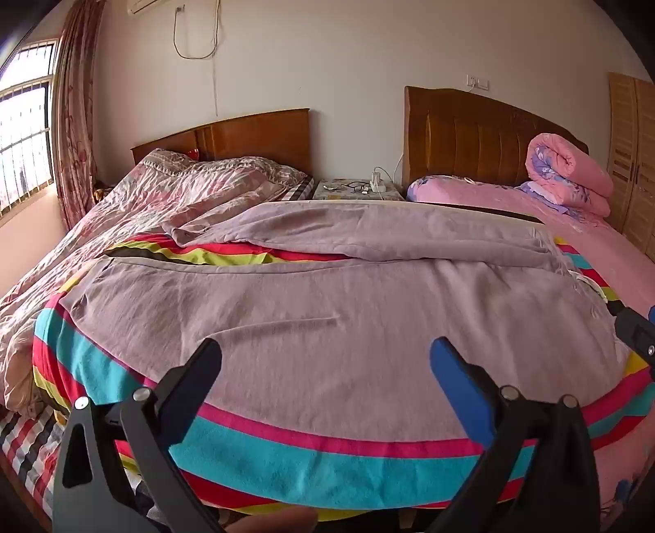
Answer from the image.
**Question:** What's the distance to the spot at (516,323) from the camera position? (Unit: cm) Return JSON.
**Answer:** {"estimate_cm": 25.1}

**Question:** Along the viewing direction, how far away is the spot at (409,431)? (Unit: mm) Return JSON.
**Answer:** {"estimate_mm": 156}

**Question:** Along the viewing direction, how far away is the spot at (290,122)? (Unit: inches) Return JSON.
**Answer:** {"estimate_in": 52.9}

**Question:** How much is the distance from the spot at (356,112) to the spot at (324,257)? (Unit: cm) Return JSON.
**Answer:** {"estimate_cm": 135.8}

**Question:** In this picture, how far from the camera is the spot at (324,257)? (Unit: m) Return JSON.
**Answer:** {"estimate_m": 0.373}

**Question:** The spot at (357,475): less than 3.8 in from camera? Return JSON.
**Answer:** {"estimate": false}

